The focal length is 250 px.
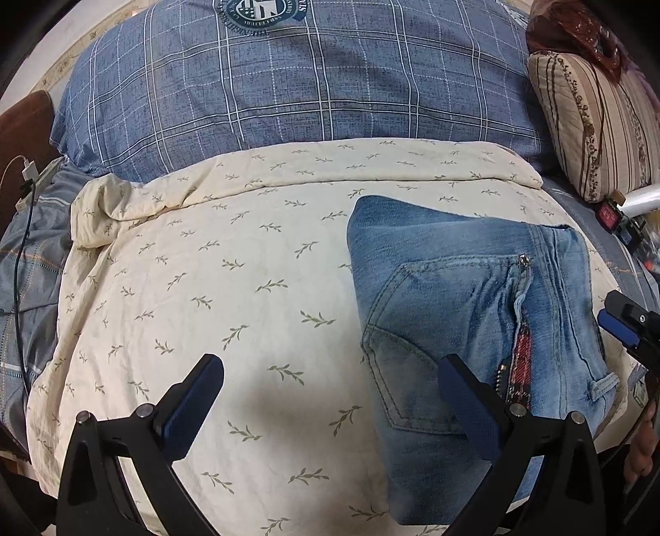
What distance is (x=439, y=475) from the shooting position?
3.93 inches

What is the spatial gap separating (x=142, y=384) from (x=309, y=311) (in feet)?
0.554

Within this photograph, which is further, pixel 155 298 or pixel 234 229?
pixel 234 229

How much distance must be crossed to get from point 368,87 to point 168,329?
0.447 meters

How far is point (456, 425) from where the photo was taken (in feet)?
0.356

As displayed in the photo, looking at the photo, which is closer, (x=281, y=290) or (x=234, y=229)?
(x=281, y=290)

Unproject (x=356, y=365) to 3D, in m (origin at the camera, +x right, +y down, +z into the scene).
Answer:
(0.020, 0.058, 0.176)

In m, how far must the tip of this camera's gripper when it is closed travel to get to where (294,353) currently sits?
0.060

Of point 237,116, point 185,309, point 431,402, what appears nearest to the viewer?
point 431,402

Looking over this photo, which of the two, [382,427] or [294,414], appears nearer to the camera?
[382,427]

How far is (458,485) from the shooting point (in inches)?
3.67

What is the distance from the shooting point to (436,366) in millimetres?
125

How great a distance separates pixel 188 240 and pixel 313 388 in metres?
0.227

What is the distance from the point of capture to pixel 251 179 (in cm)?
32.6

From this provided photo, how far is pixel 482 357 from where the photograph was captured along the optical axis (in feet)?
0.376

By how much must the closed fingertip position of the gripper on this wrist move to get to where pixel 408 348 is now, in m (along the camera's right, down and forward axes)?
(0.046, 0.002, 0.007)

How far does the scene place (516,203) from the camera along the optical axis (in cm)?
25.4

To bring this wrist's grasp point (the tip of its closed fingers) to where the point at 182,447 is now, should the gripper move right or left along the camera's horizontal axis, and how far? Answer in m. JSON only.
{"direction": "left", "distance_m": 0.052}

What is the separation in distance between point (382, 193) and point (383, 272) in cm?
16.5

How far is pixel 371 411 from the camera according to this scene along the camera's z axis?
157 millimetres

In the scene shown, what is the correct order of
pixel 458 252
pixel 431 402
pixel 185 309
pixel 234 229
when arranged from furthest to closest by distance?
pixel 234 229, pixel 185 309, pixel 458 252, pixel 431 402

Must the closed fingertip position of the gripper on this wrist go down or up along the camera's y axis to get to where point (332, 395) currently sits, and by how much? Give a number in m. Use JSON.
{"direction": "down", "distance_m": 0.042}

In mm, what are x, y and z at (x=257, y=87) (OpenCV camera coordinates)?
(-117, -322, 311)

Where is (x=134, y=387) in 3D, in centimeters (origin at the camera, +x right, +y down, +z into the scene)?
(-17.5, 9.3, 16.5)

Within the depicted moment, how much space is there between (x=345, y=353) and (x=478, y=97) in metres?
0.514

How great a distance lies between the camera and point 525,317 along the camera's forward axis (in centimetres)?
11.4
